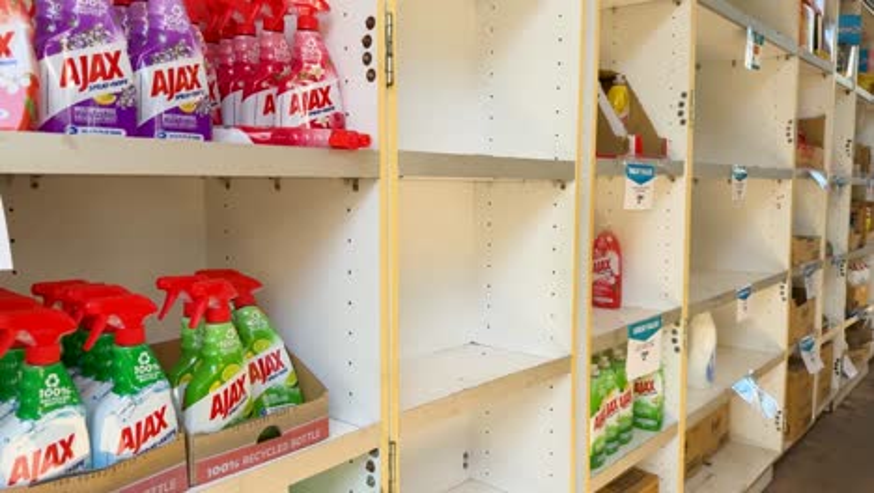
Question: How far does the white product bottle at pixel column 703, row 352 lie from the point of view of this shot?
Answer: 3.57 m.

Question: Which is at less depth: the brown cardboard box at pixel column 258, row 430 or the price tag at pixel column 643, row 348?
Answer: The brown cardboard box.

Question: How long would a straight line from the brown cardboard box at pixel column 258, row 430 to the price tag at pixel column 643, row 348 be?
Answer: 1.39 m.

